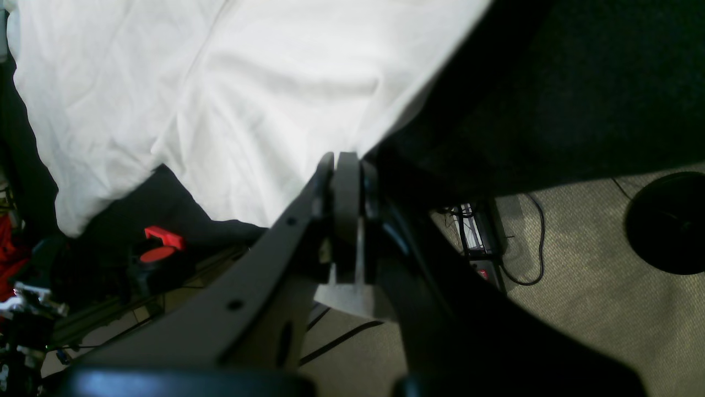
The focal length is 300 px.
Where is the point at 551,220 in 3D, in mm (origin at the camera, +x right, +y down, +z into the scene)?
(493, 55, 749)

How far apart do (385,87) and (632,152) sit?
0.238 feet

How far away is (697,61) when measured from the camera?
68 millimetres

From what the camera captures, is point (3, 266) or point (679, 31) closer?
point (679, 31)

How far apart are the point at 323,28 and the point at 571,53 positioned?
87mm

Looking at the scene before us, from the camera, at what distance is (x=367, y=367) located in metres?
1.320

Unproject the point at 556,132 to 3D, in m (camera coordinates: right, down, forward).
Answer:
(0.059, -0.019, 0.087)

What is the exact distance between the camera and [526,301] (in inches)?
33.22

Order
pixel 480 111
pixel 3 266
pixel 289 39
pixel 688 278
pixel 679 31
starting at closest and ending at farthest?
pixel 679 31, pixel 480 111, pixel 289 39, pixel 688 278, pixel 3 266

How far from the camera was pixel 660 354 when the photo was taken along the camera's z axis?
0.699 metres

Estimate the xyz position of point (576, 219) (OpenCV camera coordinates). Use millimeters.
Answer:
(533, 48, 715)

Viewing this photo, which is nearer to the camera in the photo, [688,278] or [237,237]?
[237,237]

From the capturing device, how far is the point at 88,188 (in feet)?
1.084

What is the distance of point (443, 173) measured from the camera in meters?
0.111

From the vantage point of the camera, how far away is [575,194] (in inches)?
27.68

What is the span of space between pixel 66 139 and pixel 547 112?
0.460 m

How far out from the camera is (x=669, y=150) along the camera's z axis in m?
0.075

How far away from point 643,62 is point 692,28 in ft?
0.033

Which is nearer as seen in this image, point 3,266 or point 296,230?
point 296,230

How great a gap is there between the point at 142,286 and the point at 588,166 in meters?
0.255

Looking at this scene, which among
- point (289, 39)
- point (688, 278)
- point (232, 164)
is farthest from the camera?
point (688, 278)

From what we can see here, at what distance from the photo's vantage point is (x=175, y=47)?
0.592ft

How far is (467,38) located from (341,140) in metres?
0.056
